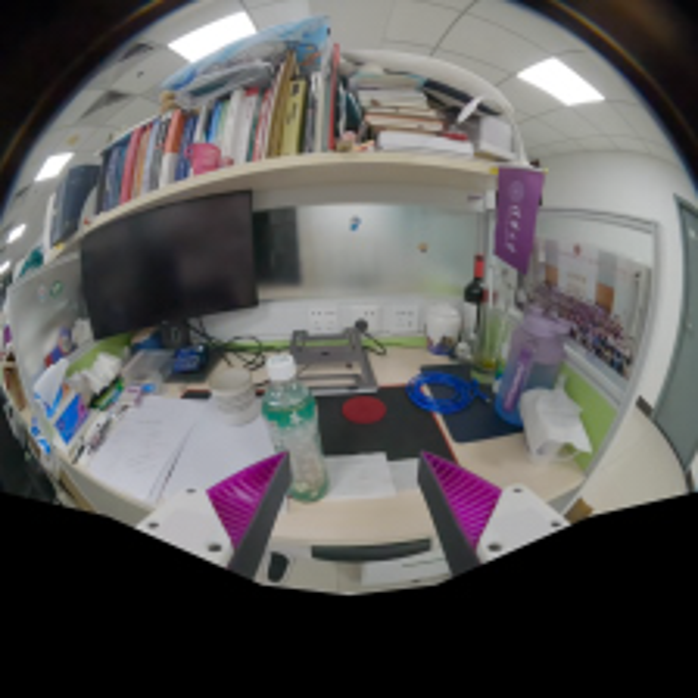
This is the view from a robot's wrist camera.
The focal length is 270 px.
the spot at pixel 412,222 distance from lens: 0.686 metres.
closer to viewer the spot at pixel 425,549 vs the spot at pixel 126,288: The spot at pixel 425,549.
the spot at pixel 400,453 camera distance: 0.430 metres.
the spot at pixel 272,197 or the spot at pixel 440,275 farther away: The spot at pixel 440,275.
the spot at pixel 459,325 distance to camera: 0.688 metres.
